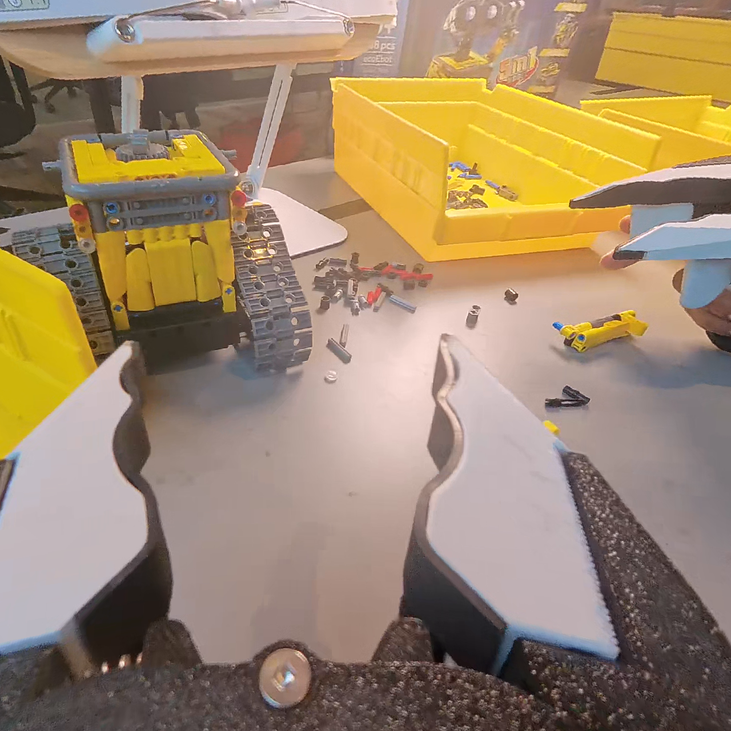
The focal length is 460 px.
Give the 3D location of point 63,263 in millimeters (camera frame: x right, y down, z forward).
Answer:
(-168, -56, 236)

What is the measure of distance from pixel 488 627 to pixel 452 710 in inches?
0.67

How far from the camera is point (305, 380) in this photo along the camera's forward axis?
0.295 metres

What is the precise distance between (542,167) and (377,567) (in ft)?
1.663

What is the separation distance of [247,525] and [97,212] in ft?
0.553

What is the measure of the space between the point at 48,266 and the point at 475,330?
0.289 m

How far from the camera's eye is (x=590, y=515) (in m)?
0.082

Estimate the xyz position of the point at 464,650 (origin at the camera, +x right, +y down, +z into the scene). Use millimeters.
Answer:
(14, 43, 70)

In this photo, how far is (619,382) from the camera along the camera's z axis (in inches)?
13.31

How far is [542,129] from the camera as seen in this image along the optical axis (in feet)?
1.824

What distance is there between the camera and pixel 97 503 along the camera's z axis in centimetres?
7.1

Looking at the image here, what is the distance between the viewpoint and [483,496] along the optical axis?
83 mm

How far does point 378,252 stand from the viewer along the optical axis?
0.453m

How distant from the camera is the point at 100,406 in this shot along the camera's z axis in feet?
0.305

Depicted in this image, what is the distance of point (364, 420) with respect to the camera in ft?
0.899

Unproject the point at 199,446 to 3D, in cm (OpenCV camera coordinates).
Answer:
(-9.1, 4.5, 23.8)

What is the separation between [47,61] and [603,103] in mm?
559
